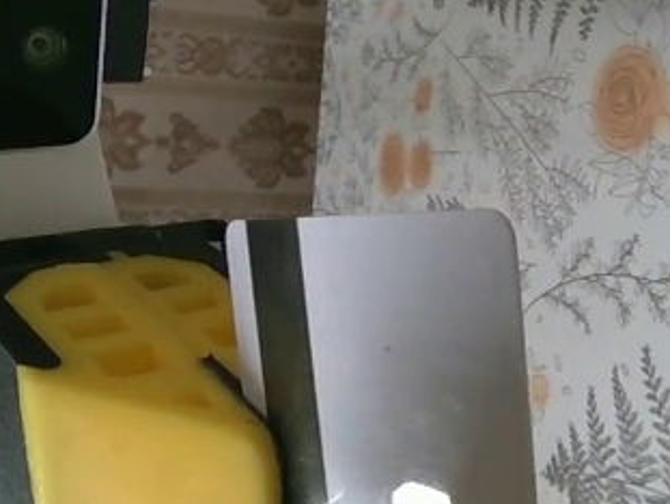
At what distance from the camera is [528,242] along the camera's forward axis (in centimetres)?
37.2

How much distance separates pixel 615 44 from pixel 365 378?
0.851 feet

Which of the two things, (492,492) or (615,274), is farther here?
(615,274)

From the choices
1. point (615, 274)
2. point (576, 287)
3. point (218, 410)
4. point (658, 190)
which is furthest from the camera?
point (576, 287)

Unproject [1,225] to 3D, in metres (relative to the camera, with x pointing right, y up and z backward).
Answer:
(-0.069, 0.006, -0.176)

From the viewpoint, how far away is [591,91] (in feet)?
1.08

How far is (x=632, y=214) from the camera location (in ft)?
1.01

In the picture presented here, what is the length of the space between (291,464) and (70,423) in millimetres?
32

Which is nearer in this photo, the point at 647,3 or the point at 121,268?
the point at 121,268

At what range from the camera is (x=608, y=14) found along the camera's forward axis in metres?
0.32

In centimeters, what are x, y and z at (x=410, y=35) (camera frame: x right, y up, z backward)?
(4.4, 12.7, -48.8)

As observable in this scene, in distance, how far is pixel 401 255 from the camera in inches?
3.48

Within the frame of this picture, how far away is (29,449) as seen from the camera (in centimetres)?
12.0

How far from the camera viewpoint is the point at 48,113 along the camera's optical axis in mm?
173

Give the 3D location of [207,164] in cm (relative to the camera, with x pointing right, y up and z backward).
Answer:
(-10.3, 7.1, -68.8)

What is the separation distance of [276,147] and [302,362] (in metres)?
0.61

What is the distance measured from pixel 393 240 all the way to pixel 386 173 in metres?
0.44

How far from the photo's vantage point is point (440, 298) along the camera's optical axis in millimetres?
86

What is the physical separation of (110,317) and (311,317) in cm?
4.9

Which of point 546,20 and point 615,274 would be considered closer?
point 615,274

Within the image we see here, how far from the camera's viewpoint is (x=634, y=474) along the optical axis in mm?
307

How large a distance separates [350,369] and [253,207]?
0.61 metres

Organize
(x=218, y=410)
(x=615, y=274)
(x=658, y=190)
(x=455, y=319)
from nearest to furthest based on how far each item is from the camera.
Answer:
(x=455, y=319) → (x=218, y=410) → (x=658, y=190) → (x=615, y=274)
